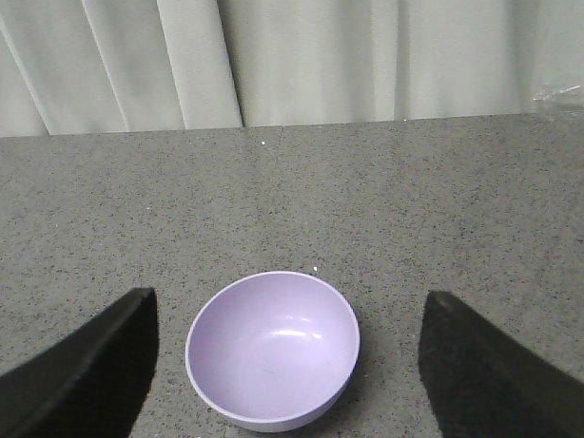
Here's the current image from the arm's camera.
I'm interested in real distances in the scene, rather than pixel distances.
Operator: What's the spatial distance between the spot at (105, 258) and the spot at (214, 238)?
Robot: 4.9 in.
Operator: How far would I have to move to get from the spot at (74, 255) to the spot at (566, 302) in a straight line?
Robot: 20.3 in.
Operator: Please report the distance between the lens and the spot at (214, 238).
Robot: 21.5 in.
Operator: Check whether the distance from the camera to the spot at (566, 302) exceeds 9 in. True or false?
Robot: True.
Operator: Where along the depth axis is the spot at (105, 258), counting from the camera?
Robot: 21.3 in.
Operator: Find the distance between the spot at (481, 268) and the camera.
Robot: 18.7 in.
